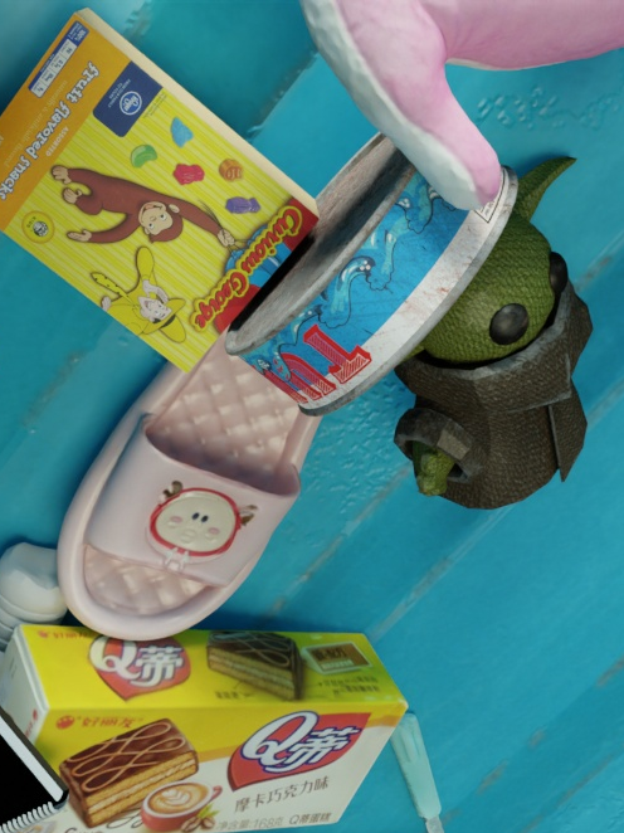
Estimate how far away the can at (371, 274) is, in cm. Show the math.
Opposite edges: (505, 169), (319, 416)
Actual size ≈ 12.8 cm
Size in pixels = √((505 − 319)² + (416 − 169)²) = 309 px
Focal length ≈ 1150 px
Distance from the camera = focal length × actual size / size in pixels = 1150 × 12.8 / 309 = 47.6 cm
